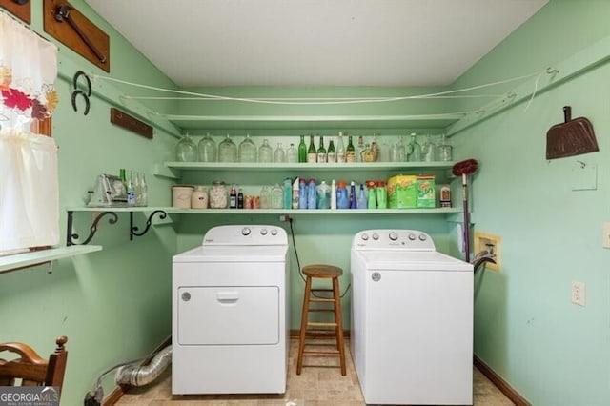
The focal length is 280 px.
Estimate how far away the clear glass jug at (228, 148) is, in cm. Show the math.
Edges: (227, 134), (227, 162)
True span: about 24.9 cm
Span in the image = 162 - 134 = 28 px
Distance from the camera = focal length * true span / span in the image = 280 * 24.9 / 28 = 249.0 cm
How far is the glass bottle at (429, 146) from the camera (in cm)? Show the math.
Edges: (428, 135), (428, 162)
True span: about 23.7 cm
Span in the image = 162 - 135 = 27 px
Distance from the camera = focal length * true span / span in the image = 280 * 23.7 / 27 = 245.8 cm
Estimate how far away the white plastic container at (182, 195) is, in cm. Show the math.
Edges: (182, 185), (182, 208)
True span: about 20.3 cm
Span in the image = 208 - 185 = 23 px
Distance from the camera = focal length * true span / span in the image = 280 * 20.3 / 23 = 247.1 cm
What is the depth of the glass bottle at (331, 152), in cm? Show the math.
Edges: (331, 139), (331, 162)
True span: about 20.3 cm
Span in the image = 162 - 139 = 23 px
Distance from the camera = focal length * true span / span in the image = 280 * 20.3 / 23 = 247.1 cm
